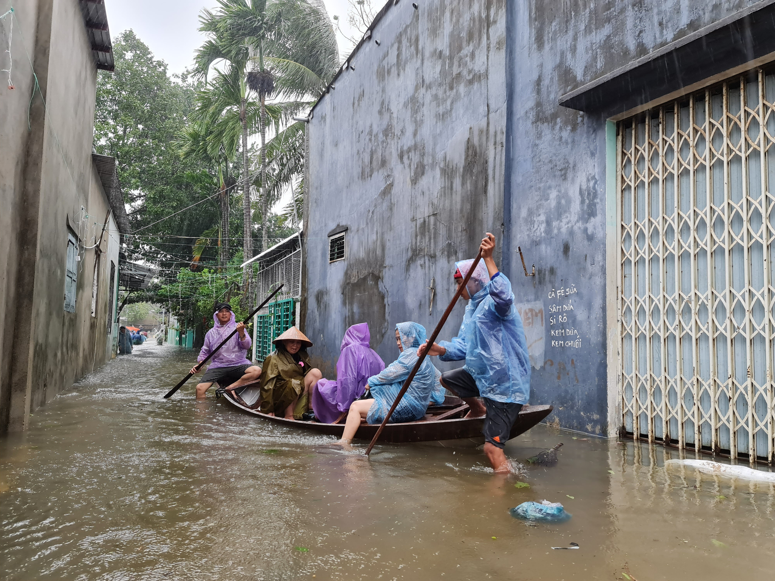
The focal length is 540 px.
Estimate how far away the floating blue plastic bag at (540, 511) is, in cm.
312.5
